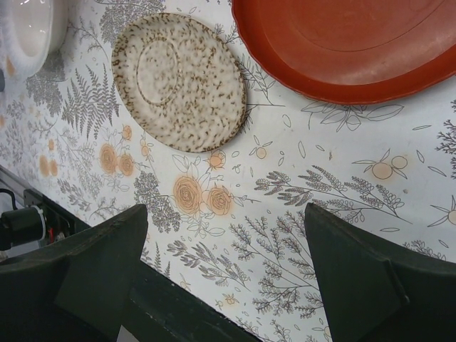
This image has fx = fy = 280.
**Check: the speckled beige plate at (178,76) lies to the left of the end effector?**
Yes

**How far ahead of the fingertips, in the direction they point, is the red-brown plate at (338,51)?**
0.097 metres

**What distance along the pointing axis separates the jaws from the speckled beige plate at (178,76)?**
0.159 metres

**How far must the arm move sideways so the gripper is aligned with the red-brown plate at (338,51)?**
Right: 0.073 metres

